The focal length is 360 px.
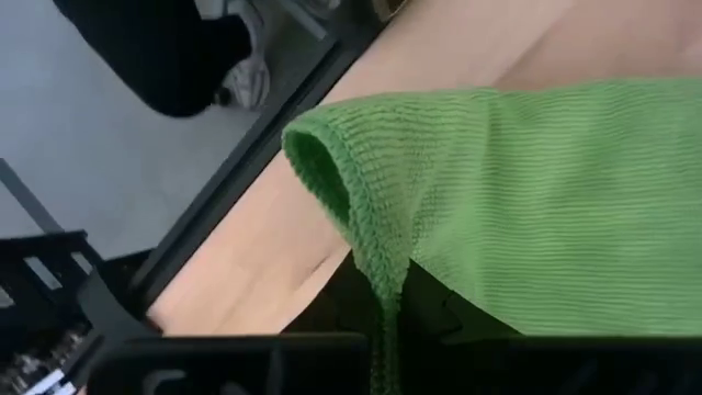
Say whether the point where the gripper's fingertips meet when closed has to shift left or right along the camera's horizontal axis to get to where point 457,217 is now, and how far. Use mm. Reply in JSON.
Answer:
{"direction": "right", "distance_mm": 36}

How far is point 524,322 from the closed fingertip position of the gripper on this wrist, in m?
0.09

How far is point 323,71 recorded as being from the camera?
0.18 m

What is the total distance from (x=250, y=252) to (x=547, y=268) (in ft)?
0.48

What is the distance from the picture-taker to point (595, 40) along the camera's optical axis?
150 millimetres

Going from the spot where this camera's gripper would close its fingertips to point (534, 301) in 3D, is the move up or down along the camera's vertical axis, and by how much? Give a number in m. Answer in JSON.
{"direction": "down", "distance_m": 0.025}

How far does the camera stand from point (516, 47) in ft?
0.52

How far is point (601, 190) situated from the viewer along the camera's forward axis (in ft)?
0.49

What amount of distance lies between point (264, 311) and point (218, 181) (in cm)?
7.6

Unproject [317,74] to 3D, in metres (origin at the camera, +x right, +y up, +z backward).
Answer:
(-0.015, 0.063, -0.179)

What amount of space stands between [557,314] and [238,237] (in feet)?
0.53

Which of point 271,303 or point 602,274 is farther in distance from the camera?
point 271,303

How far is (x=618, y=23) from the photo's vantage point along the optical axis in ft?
0.48

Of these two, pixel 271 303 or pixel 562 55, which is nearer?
pixel 562 55

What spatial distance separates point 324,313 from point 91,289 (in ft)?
0.72

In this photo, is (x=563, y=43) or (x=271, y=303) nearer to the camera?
(x=563, y=43)

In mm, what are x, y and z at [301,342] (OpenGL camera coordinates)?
(-5, -14, -35)

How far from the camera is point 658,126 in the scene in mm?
142

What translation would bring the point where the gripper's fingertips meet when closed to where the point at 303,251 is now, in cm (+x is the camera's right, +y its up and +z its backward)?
(-3.4, -0.9, -8.1)

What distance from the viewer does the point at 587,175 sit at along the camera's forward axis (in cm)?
14.8

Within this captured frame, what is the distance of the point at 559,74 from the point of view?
6.07 inches

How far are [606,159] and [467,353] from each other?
0.14 meters

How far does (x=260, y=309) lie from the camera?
19.9 centimetres

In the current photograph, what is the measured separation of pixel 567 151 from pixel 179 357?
161 millimetres

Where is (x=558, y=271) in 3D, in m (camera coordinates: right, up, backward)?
(0.090, -0.030, -0.151)
